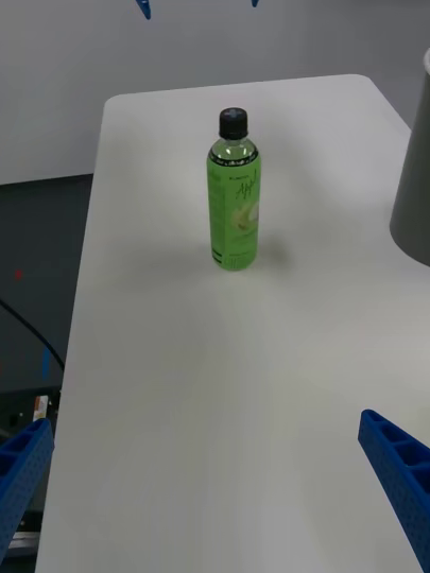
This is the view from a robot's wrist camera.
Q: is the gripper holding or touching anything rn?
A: nothing, it's empty
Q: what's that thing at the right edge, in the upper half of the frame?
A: It's a dark grey, smooth cylindrical object, only partly in view.
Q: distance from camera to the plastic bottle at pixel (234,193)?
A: roughly 45.8 cm
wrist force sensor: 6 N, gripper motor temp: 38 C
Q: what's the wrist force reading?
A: 6 N
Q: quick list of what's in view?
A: green bottle, white table, grey cylindrical object, blue gripper parts, black cable
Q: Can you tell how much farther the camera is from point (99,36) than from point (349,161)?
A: roughly 87.3 cm
